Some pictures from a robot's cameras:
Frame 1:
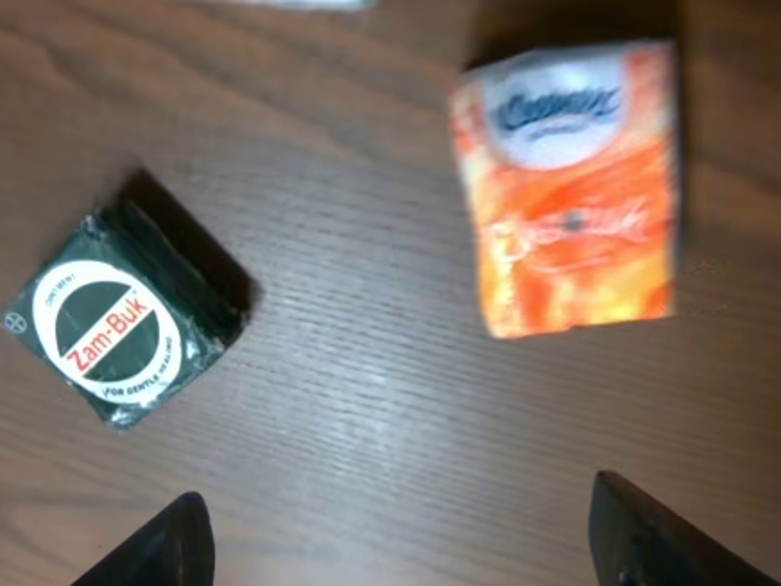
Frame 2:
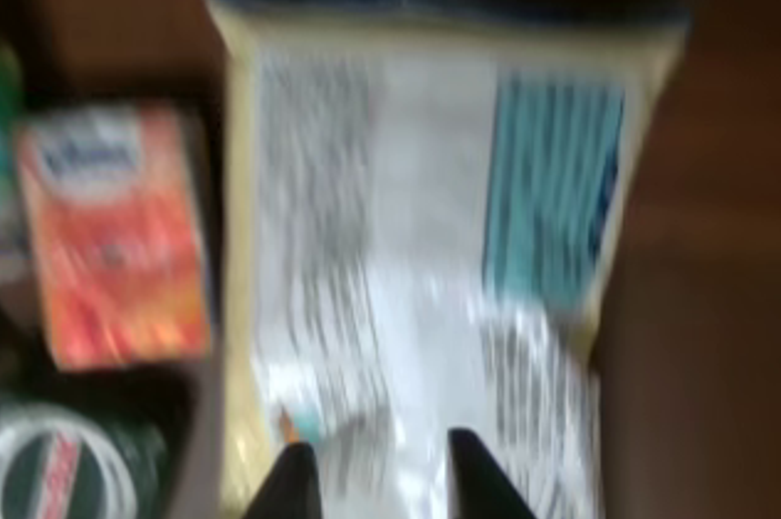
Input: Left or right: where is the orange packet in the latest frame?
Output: Left
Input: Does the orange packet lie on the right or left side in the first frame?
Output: Right
